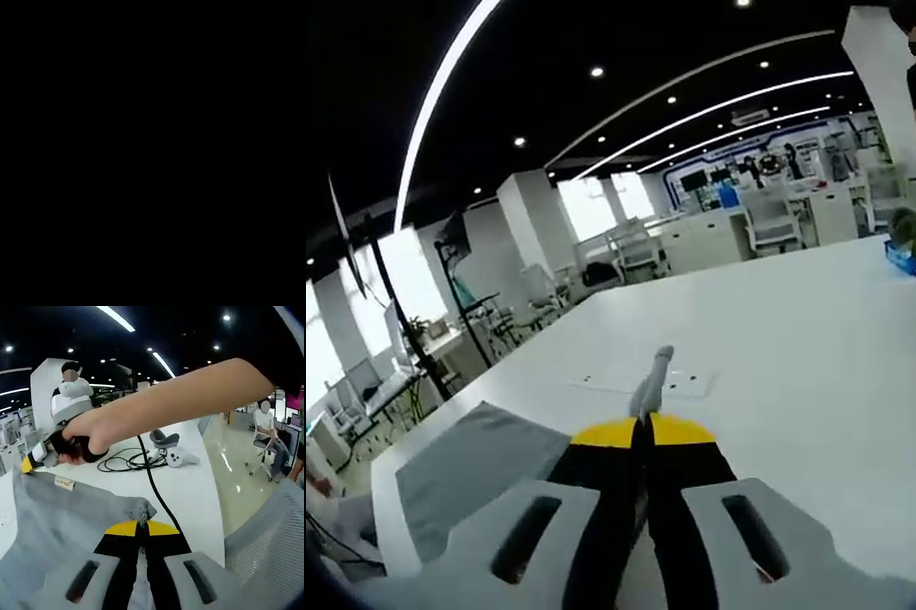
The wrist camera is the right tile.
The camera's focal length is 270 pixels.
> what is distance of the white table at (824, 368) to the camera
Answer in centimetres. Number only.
27.0
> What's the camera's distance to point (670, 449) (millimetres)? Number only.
85
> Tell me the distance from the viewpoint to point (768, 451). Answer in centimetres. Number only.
21.7
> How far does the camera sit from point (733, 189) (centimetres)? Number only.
283.6
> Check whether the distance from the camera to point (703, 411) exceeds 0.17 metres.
Yep.
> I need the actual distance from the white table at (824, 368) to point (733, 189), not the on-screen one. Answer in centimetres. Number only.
321.3
